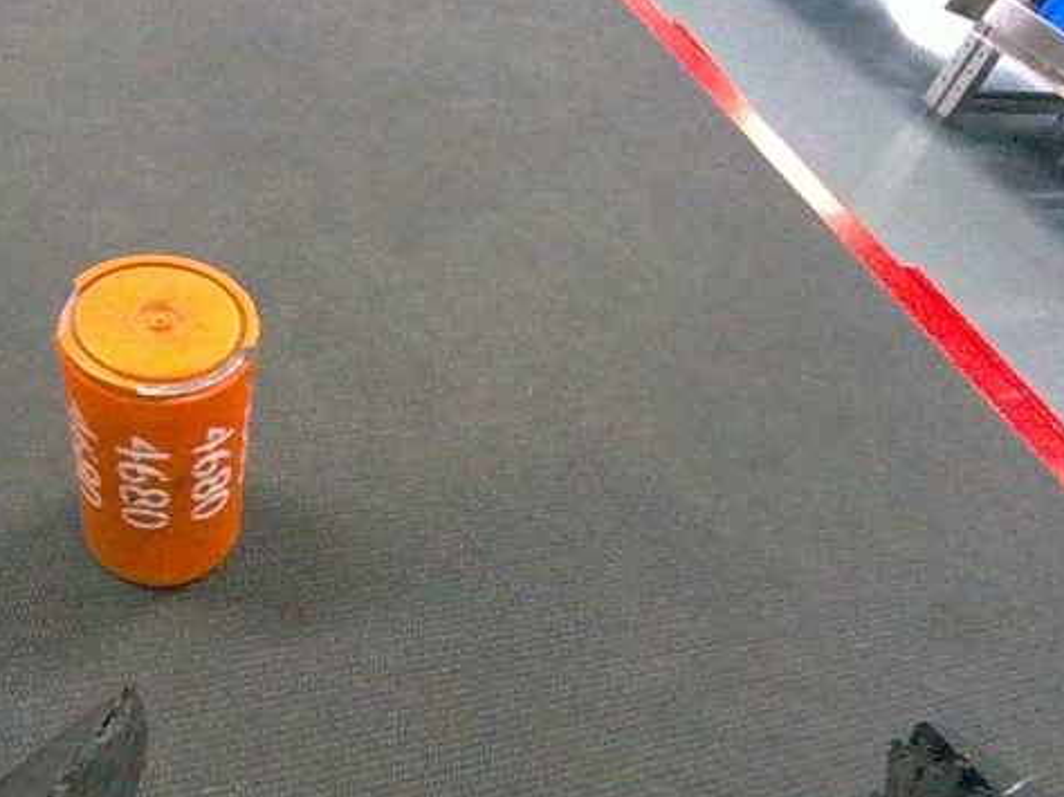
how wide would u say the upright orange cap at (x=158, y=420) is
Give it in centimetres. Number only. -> 3.9
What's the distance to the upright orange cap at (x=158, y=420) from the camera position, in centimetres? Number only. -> 18.3
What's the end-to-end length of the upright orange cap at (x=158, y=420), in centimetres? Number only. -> 8.5
